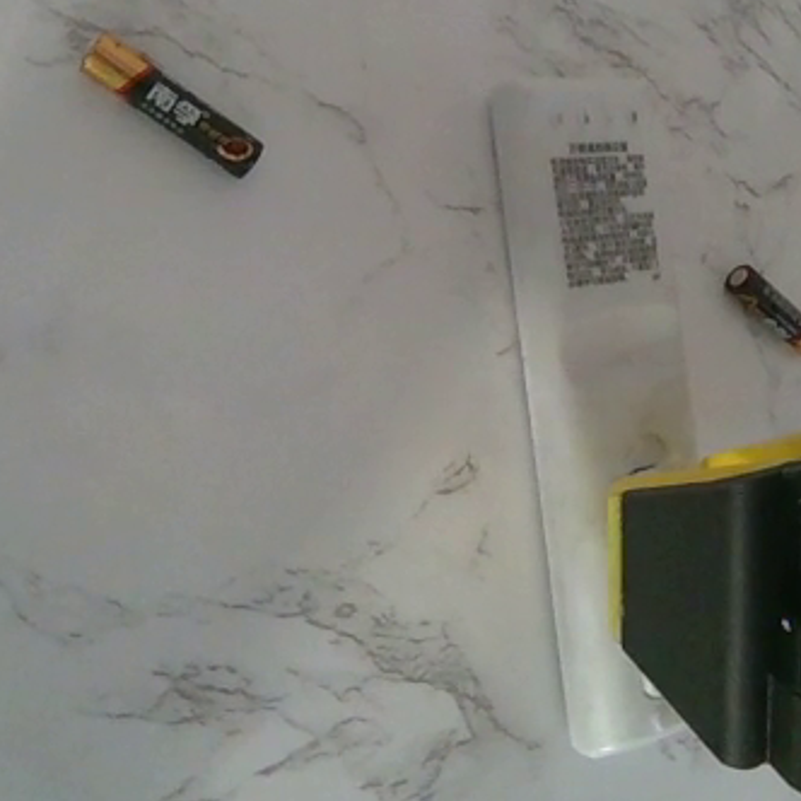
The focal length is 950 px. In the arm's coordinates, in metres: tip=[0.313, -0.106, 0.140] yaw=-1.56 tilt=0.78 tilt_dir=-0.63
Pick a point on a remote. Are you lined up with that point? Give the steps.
Remote: pixel (592, 365)
Going straight down, the gripper lands at: (124, 473)
Error right in the image ~ 0.114 m
Error up in the image ~ 0.026 m
Image right, in the arm's axes = (cos(yaw), sin(yaw)) = (cos(-1.56), sin(-1.56)) = (0.011, -1.000)
Image up, in the arm's axes = (-sin(yaw), cos(yaw)) = (1.000, 0.011)
Move = error right * image right + error up * image up = 0.114 * (0.011, -1.000) + 0.026 * (1.000, 0.011) = (0.027, -0.114) m
Goal = tip + move = (0.313, -0.106) + (0.027, -0.114) = (0.340, -0.220) m
Distance to move = sqrt(0.027**2 + (-0.114)**2) = 0.117 m
Lined up (within 0.02 m)? 0.117 >= 0.02, so no
